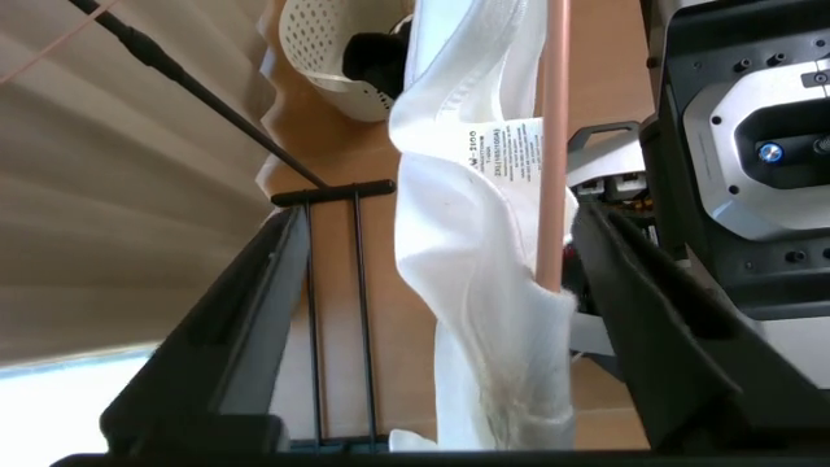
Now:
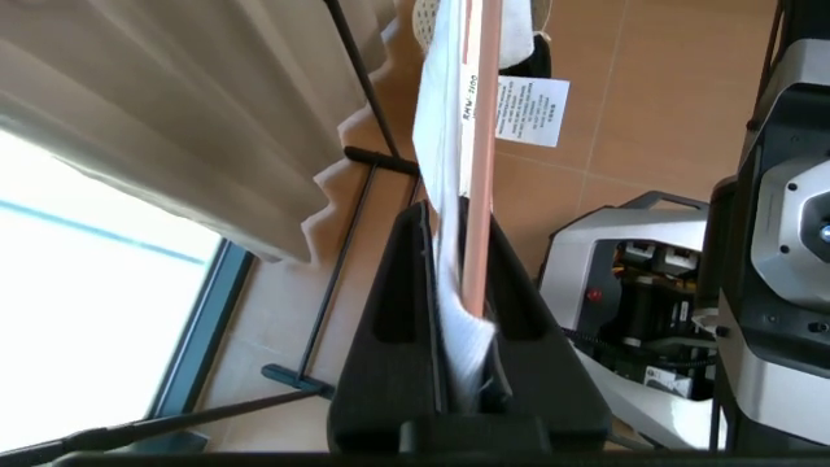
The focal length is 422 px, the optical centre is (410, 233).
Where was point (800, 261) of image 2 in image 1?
[753, 196]
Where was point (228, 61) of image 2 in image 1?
[101, 176]
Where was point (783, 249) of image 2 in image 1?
[733, 190]
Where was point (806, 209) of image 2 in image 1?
[737, 138]
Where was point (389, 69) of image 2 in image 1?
[283, 102]
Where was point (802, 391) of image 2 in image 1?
[807, 340]
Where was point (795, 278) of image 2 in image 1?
[754, 215]
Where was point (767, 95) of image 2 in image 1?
[654, 29]
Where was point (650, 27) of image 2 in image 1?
out of view
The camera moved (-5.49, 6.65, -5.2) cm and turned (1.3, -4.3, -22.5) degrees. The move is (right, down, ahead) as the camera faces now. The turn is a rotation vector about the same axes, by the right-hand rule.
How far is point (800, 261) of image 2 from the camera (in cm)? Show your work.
Same point in image 1: (753, 196)
Lens distortion: too large to triangulate
Estimated depth: about 36.5 cm
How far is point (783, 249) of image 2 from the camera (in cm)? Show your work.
Same point in image 1: (733, 190)
Lens distortion: too large to triangulate
Estimated depth: about 37.2 cm
